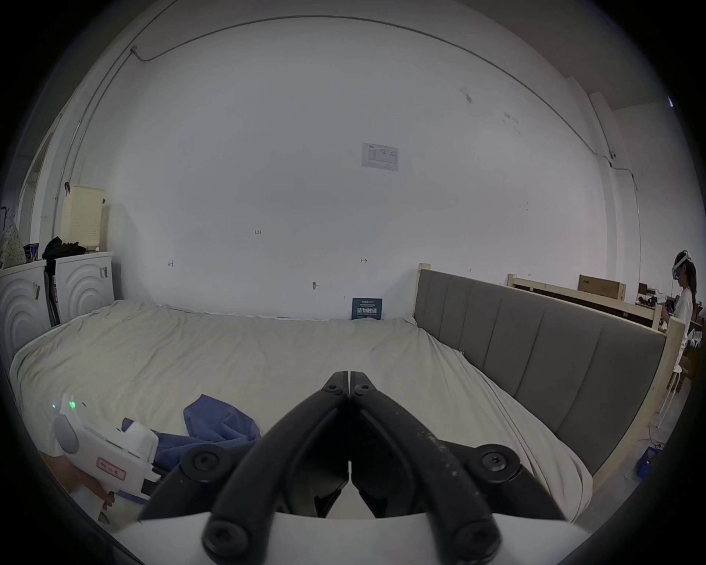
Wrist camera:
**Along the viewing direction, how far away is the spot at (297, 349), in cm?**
72.3 centimetres

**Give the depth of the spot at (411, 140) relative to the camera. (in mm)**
1104 millimetres

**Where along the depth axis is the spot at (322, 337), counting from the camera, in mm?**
869 millimetres

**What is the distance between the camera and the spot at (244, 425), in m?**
0.340 metres

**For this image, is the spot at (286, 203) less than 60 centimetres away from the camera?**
no

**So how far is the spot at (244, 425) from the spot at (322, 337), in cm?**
54.3 centimetres

